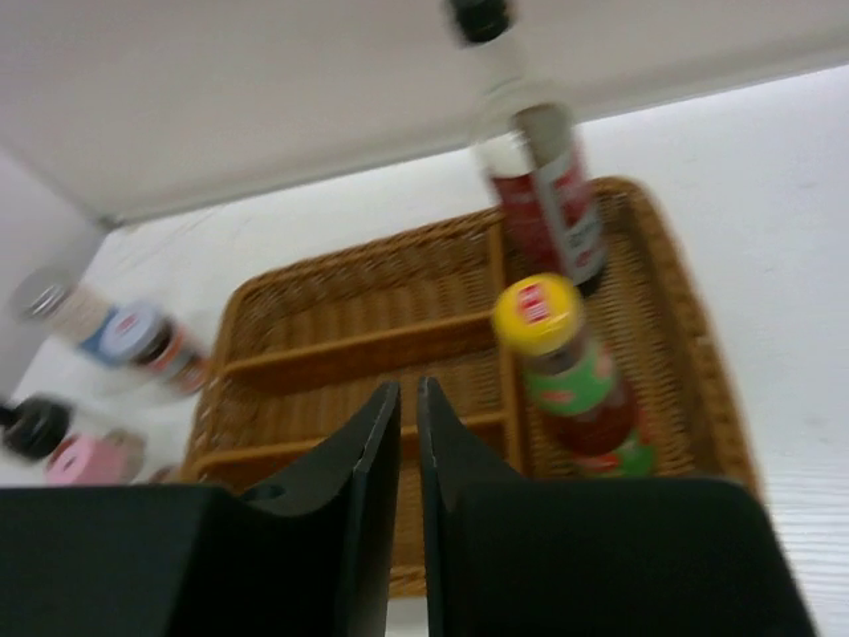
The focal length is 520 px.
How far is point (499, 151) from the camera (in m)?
0.309
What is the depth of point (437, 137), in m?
0.637
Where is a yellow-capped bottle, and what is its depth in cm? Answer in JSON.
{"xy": [576, 384], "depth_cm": 23.1}
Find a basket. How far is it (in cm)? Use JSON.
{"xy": [323, 328], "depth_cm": 51.7}
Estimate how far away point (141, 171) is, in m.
0.763
